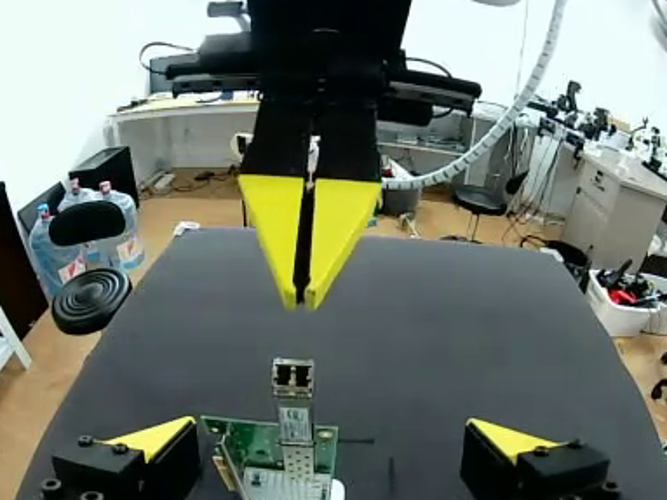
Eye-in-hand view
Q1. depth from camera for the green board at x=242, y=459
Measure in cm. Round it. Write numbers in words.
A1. Seventeen centimetres

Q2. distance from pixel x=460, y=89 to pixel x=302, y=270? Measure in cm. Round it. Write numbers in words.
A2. Eleven centimetres

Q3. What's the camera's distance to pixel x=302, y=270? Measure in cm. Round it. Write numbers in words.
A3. Eleven centimetres

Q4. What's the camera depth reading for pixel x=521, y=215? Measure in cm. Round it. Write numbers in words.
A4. Two hundred sixty centimetres

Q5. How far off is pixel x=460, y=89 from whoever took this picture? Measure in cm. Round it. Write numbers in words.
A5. Fifteen centimetres

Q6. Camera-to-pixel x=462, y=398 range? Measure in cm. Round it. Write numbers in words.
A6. Thirty-four centimetres

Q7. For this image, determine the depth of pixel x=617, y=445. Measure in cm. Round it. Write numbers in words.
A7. Twenty-seven centimetres

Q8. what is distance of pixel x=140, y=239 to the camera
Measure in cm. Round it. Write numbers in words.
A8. One hundred eighty-one centimetres

